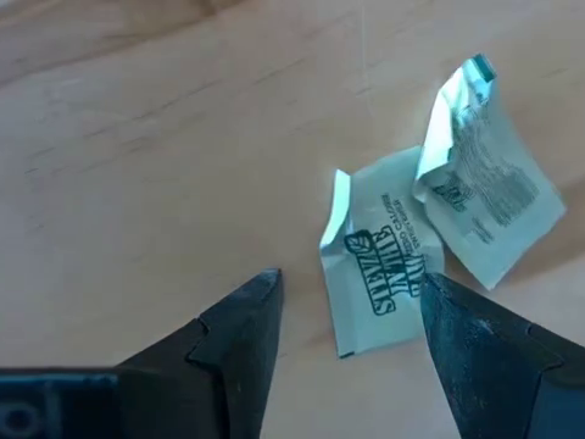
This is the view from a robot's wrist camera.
(1) Compute the x-y correction (end-effector frame, no approach) needed to point the gripper at the pale green sweetener packet near <380, 243>. Measure in meters.
Solution: 0.006 meters right; 0.015 meters up.
